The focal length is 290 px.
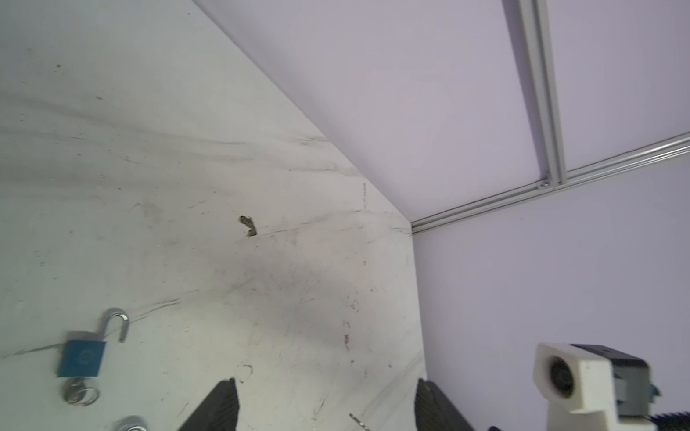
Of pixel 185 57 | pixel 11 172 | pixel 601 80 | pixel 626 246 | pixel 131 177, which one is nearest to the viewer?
pixel 11 172

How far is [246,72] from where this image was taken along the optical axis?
48.0 cm

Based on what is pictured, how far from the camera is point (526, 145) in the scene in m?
0.702

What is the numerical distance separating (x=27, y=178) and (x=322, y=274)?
0.366 meters

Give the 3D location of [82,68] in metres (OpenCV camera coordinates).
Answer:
(-0.254, -0.132, 0.279)

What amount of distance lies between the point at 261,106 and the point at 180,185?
215 millimetres

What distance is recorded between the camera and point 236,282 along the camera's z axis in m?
0.352

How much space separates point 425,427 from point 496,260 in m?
0.821

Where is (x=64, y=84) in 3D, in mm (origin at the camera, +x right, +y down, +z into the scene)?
(-256, -112, 263)

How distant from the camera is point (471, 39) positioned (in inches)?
19.92

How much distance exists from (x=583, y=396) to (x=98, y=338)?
0.337 metres

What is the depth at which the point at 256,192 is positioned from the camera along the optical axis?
1.392 feet

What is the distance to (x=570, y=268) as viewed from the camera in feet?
2.331

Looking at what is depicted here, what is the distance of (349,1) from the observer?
0.455 meters

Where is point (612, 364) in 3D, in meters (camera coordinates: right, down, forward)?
(0.146, 0.077, 0.167)

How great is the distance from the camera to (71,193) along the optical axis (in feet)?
0.795

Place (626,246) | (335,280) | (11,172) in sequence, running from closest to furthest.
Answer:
(11,172) < (335,280) < (626,246)

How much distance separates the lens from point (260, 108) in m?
0.485

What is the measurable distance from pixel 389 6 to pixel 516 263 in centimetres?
63.8

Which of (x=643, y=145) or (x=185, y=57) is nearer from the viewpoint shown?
(x=185, y=57)

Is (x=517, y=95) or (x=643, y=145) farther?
(x=643, y=145)

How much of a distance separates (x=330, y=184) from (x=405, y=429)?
48.1cm

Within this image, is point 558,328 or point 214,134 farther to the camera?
point 558,328
